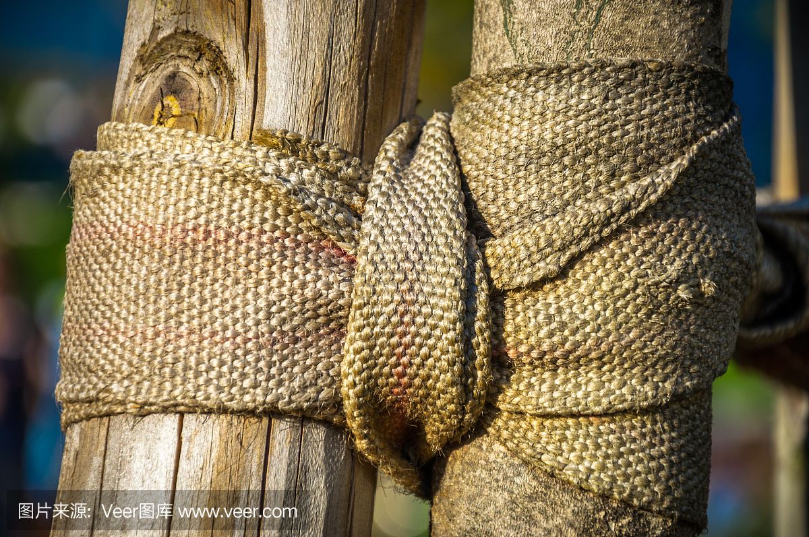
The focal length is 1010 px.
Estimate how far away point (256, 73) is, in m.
0.254
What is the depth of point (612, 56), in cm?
25.3
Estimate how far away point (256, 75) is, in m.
0.254
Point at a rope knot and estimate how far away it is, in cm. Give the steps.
Pixel: (416, 306)
Endpoints: (409, 488), (419, 122)
Size in the image = √((419 − 409)² + (488 − 122)²) = 366 px
Physical size ≈ 8.8 cm
Distance from the camera = focal length × physical size ÷ size in the image = 1010 × 8.8 ÷ 366 = 24.3 cm
